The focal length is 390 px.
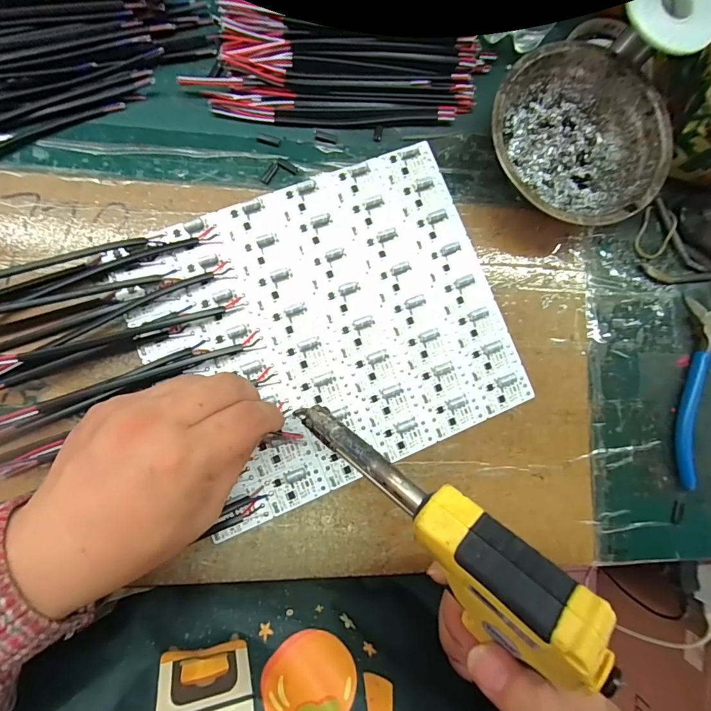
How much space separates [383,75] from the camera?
0.281 meters

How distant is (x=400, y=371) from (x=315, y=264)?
0.313 ft

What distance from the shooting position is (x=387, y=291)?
277 mm

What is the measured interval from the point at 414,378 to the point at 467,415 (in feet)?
0.153

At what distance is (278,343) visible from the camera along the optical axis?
0.266m

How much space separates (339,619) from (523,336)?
8.81 inches

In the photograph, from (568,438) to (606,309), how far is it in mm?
104

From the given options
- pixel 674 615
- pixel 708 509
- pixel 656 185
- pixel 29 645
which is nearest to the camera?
pixel 29 645

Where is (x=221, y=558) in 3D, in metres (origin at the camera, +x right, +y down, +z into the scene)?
(-0.086, 0.130, 0.251)

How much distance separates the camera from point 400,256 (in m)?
0.280

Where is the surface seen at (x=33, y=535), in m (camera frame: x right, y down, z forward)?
(-0.141, 0.079, 0.171)

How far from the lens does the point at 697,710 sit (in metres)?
0.763

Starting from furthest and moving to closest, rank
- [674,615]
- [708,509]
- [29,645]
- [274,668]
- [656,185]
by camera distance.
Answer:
[674,615] > [708,509] > [656,185] > [274,668] > [29,645]

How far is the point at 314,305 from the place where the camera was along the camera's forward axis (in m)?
0.270

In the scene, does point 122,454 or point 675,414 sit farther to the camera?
point 675,414

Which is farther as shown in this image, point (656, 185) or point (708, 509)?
point (708, 509)

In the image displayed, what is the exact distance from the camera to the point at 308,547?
10.16 inches

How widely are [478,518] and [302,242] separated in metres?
0.203

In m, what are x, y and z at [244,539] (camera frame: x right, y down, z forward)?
(-0.072, 0.119, 0.254)

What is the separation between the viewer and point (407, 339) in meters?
0.276

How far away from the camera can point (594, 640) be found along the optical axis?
145 millimetres

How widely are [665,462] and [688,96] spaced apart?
269 millimetres

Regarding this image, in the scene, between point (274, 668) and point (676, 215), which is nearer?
point (274, 668)
